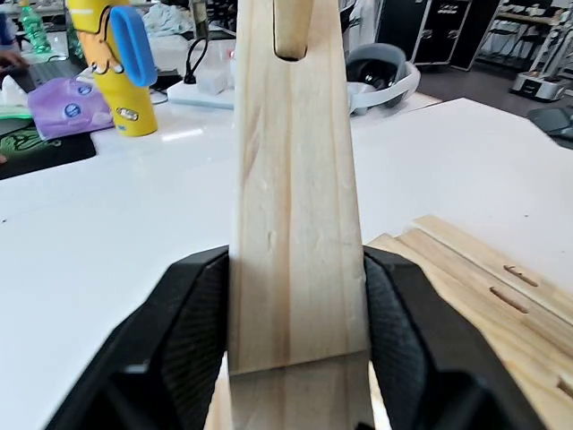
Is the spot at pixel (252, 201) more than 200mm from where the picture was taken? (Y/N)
N.

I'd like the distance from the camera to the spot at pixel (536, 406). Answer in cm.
17.3

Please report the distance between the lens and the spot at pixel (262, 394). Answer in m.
0.075

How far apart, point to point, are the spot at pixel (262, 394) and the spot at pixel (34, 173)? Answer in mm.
509

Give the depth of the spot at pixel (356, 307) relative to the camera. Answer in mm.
81

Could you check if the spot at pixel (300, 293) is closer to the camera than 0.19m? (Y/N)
Y.

